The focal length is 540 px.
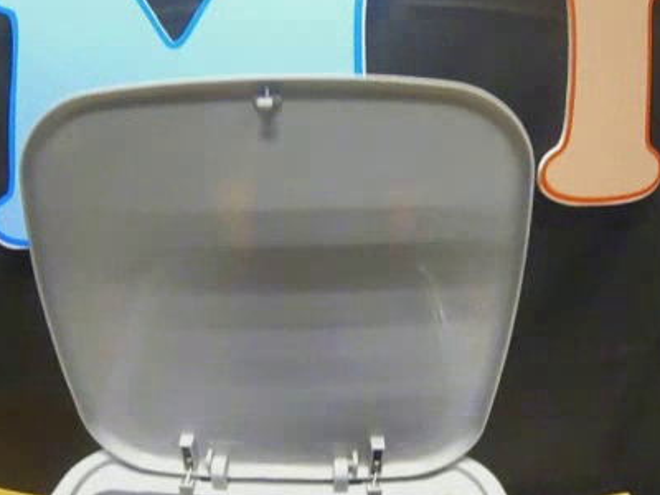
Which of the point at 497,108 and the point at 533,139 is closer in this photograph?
the point at 497,108

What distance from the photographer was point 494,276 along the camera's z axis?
19.6 centimetres

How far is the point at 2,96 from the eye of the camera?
382 millimetres

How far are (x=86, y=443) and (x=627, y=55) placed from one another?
26.91 inches

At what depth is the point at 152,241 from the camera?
191mm

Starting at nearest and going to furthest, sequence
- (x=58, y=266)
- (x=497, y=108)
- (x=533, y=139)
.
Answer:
(x=497, y=108) < (x=58, y=266) < (x=533, y=139)

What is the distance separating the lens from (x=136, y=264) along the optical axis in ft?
0.638

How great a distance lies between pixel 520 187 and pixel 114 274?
0.522ft

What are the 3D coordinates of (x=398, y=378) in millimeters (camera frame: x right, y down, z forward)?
(29, 62, 213)

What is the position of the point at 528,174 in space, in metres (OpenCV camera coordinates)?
(0.073, -0.031, 0.183)

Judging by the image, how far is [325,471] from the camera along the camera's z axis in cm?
23.1

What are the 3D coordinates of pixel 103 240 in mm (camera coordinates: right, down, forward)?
(-87, -4, 190)

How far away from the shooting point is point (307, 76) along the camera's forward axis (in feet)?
0.557

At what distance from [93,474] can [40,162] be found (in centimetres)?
17.1

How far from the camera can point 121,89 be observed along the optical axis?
0.168 meters

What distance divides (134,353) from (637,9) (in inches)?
20.56

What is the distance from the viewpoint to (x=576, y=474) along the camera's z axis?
0.523 metres

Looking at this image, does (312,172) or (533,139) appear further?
(533,139)

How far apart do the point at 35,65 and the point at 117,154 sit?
0.960ft

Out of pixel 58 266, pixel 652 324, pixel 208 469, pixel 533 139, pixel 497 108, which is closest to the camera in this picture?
pixel 497 108

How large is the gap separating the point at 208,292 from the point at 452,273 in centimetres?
9.4

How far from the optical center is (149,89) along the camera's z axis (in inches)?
6.64
